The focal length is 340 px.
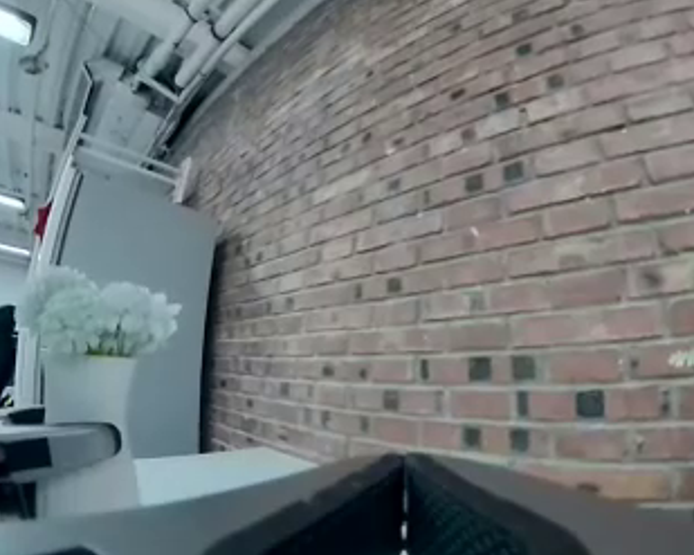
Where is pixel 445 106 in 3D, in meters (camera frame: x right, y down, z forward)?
(0.216, -0.394, 0.703)

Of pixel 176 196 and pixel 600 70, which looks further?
pixel 176 196

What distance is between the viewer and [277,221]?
1.093m

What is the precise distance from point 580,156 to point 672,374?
37.9 cm

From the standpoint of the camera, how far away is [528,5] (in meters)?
0.590

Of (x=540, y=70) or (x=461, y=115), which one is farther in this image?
(x=461, y=115)

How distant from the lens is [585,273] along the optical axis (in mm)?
438

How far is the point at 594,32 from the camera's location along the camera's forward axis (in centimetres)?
47.4

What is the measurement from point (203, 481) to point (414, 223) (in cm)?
68.8

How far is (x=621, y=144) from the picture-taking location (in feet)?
1.388

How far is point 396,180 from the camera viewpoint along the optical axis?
2.497 feet

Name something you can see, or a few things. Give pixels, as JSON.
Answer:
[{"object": "white flowers", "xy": [99, 315]}]

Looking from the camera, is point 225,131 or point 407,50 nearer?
point 407,50

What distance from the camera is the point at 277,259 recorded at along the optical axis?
1.046m

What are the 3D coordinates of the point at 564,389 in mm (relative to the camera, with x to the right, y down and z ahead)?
(320, 171, 426)

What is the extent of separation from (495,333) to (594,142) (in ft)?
1.230

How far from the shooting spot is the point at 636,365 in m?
0.359

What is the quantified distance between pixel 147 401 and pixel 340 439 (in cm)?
66.6
